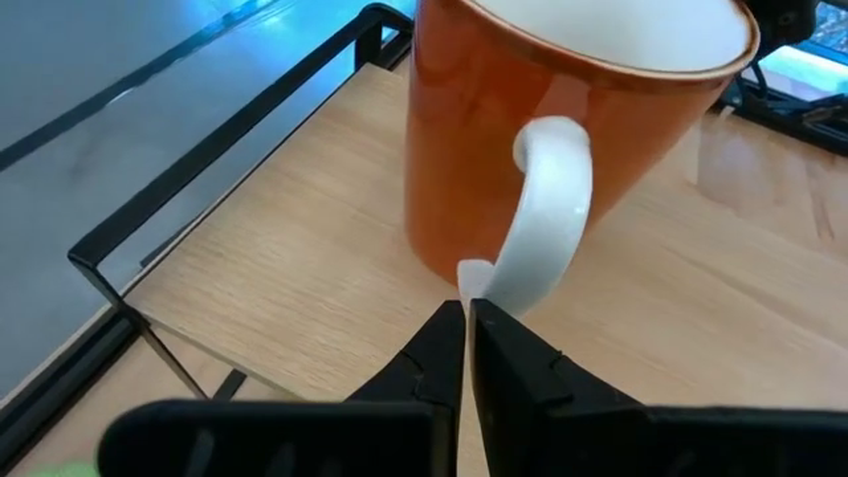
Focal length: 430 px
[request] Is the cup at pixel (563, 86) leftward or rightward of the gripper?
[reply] The cup at pixel (563, 86) is positioned to the gripper's right.
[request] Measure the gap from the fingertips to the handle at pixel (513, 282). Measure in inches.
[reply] The handle at pixel (513, 282) lies roughly 0.8 inches from the fingertips.
